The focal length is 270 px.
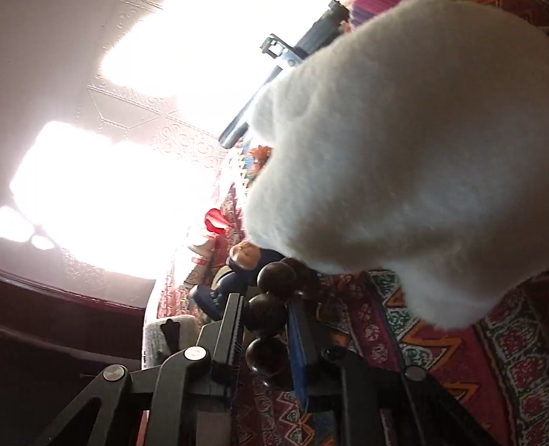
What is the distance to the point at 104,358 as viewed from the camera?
135.1 centimetres

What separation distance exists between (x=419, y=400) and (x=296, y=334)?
0.154 ft

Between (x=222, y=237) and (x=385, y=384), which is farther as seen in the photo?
(x=222, y=237)

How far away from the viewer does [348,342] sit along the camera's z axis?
0.161 m

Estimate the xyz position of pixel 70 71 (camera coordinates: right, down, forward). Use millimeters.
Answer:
(-352, -273, 313)

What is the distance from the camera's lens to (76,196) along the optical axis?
51.1 cm

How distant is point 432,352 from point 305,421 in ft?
0.363

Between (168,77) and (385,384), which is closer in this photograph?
(385,384)

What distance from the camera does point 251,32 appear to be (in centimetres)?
35.5

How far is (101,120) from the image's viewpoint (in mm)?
407

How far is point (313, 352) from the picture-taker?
0.074 m

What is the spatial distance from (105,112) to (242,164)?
0.980 ft

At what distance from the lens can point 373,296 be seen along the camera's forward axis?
0.158m

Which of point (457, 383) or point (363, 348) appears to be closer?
point (457, 383)

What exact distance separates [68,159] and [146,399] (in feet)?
1.927

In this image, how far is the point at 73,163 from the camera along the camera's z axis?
452 millimetres

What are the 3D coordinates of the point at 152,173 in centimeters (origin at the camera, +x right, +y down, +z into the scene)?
(-26.0, -10.8, 52.9)
